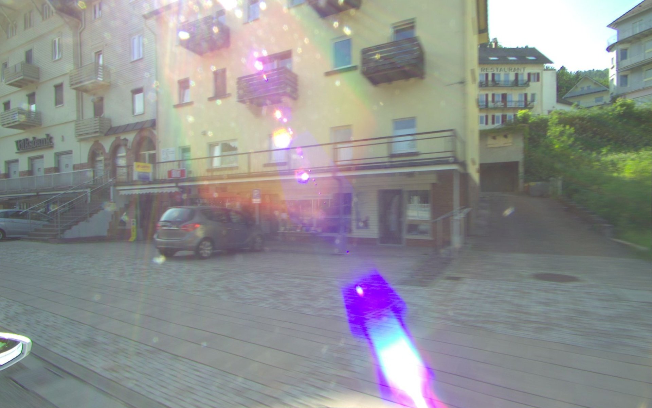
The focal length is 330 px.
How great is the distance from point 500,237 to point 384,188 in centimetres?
457

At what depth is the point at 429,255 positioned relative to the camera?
11.0 metres

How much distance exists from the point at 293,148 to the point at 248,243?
384 cm

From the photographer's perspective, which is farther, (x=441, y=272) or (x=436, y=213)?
(x=436, y=213)

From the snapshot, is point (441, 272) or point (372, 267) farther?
point (372, 267)

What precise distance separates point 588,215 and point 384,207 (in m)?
7.51

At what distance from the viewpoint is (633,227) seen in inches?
394

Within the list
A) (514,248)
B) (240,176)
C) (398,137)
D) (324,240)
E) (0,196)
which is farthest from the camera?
(0,196)

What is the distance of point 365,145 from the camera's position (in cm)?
1406

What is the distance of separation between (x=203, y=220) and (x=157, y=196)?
11.9 meters

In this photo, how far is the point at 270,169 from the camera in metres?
16.2

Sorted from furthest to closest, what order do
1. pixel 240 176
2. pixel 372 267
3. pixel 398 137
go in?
pixel 240 176, pixel 398 137, pixel 372 267

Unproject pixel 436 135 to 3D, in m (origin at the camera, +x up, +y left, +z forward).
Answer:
(2.72, -4.20, 12.71)

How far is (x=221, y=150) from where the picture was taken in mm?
17919

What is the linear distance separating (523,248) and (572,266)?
2.43 m

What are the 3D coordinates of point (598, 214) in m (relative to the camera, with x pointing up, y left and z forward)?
(-0.16, -10.29, 12.61)

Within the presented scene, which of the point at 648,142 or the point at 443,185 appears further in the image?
the point at 648,142

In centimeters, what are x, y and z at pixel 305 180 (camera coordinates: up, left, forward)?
(120, 88, 1405)

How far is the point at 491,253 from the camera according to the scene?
9215 millimetres

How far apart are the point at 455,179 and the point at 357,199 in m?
3.97

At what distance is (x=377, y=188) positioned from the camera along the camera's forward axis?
1379cm

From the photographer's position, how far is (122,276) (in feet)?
25.0

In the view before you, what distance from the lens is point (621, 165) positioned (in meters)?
23.6
